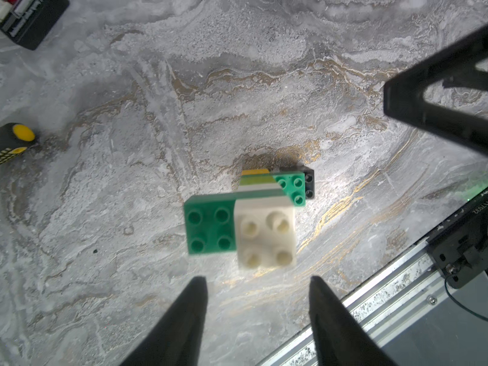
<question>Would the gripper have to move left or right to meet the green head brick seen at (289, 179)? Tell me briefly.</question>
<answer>To reach the green head brick seen at (289, 179), the hand has to go right.</answer>
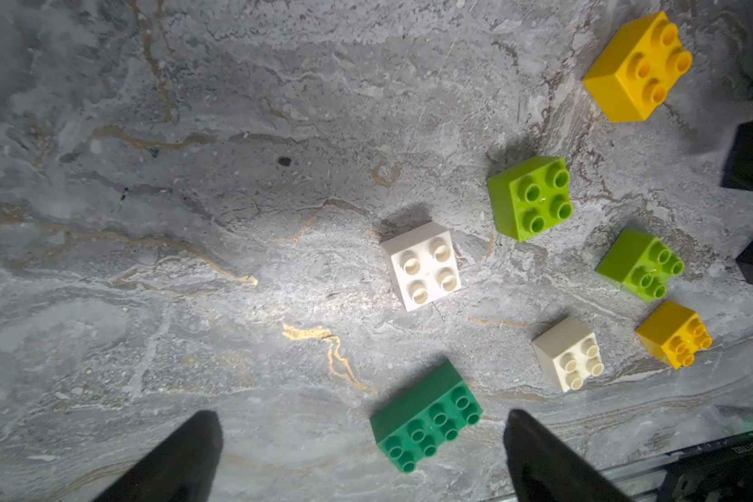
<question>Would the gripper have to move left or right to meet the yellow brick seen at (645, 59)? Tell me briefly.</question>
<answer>To reach the yellow brick seen at (645, 59), the hand has to go right.</answer>
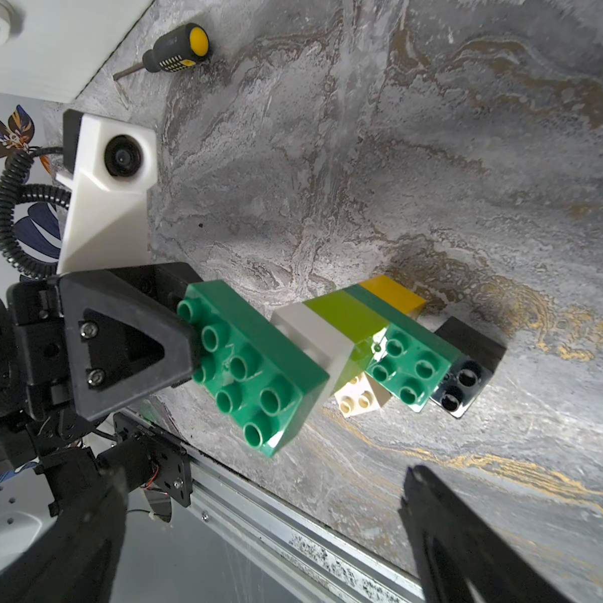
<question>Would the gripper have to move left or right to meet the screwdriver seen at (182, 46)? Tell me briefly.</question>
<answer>To reach the screwdriver seen at (182, 46), the hand has to go left.</answer>
